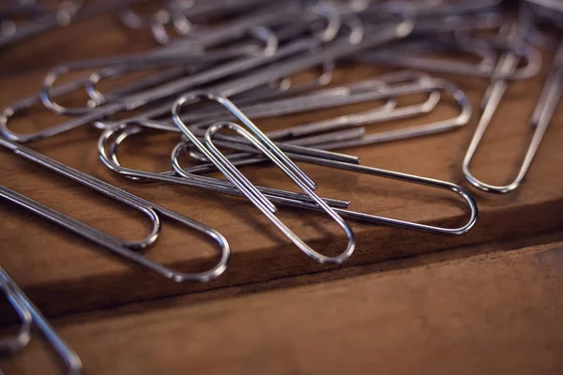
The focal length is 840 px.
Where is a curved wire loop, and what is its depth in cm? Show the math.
Position in the image: (398, 177)
Opposite edges: (173, 160), (477, 217)
Size in the image = sqrt((477 - 173)^2 + (217 - 160)^2) = 309 px
Physical size ≈ 2.6 cm
Depth = focal length * physical size / size in the image = 840 * 2.6 / 309 = 7.1 cm
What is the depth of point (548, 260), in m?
0.067
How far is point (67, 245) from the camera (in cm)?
6.7
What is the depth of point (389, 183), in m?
0.073
